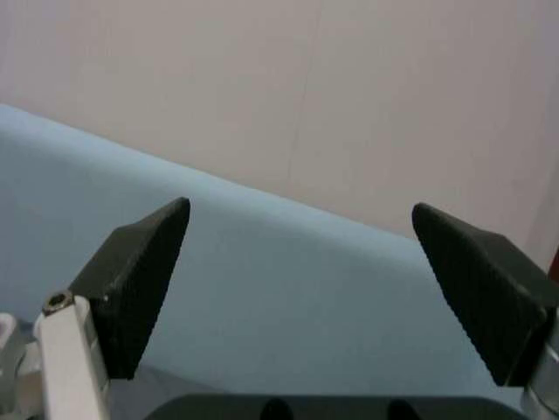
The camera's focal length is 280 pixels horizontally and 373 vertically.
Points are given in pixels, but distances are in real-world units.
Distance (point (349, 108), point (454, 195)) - 0.36 m.
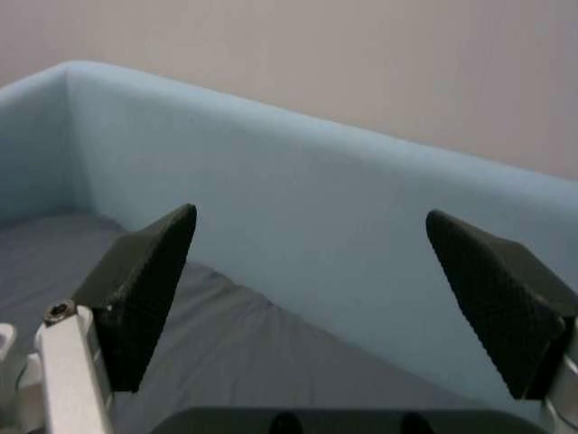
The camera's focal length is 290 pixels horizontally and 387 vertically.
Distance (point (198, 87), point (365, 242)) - 0.57 m.
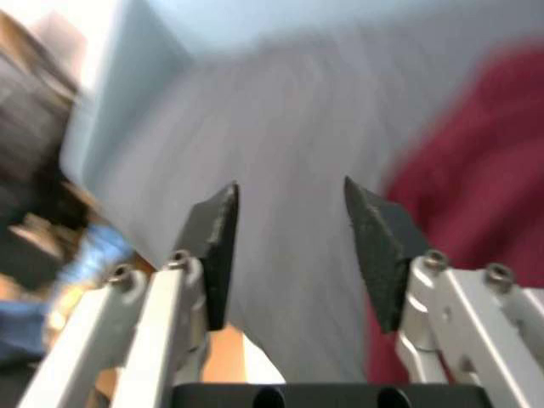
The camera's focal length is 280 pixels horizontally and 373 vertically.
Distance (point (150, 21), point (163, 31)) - 0.06 m.
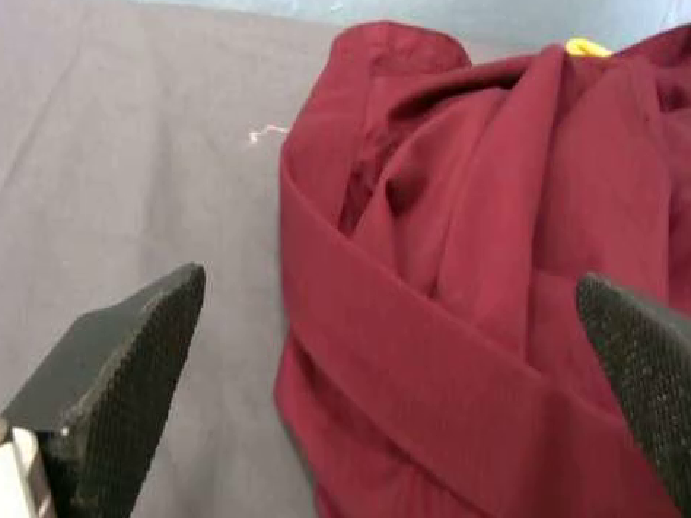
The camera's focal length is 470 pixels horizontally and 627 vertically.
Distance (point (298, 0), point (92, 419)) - 0.55 m.
